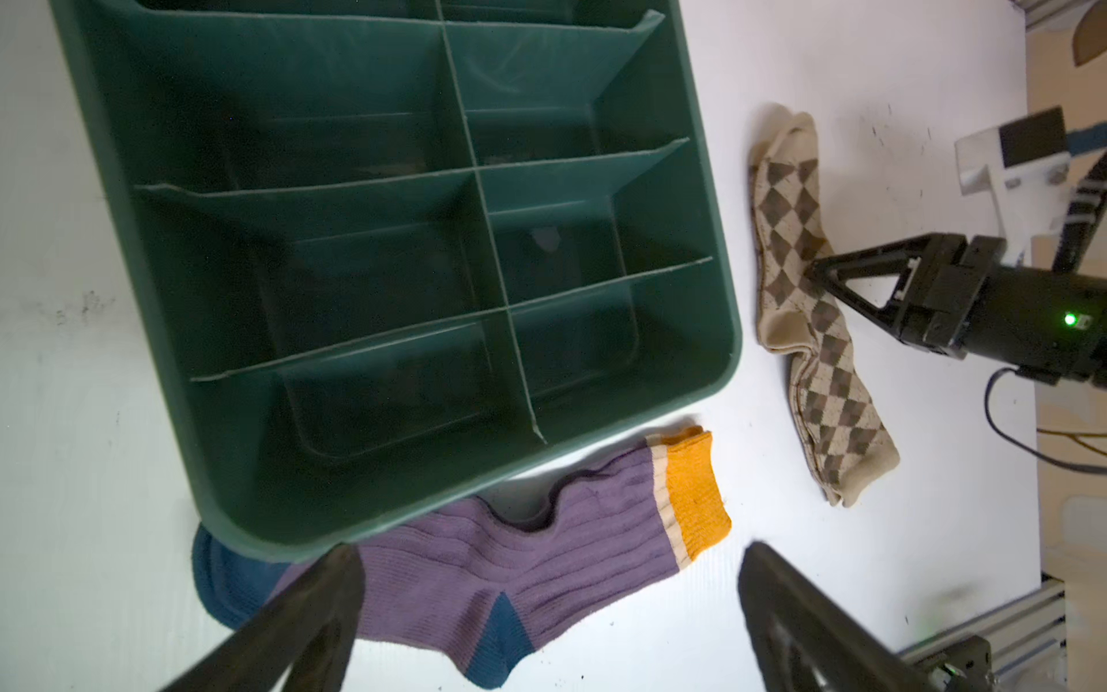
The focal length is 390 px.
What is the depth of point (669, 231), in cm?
22.8
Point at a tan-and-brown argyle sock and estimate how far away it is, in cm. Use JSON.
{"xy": [839, 420], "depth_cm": 35.1}
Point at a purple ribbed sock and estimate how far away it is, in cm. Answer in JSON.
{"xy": [509, 563], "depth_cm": 22.1}
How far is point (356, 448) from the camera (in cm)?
21.1
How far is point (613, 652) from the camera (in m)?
0.268
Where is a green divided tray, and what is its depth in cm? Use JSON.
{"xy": [715, 240], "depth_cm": 20.2}
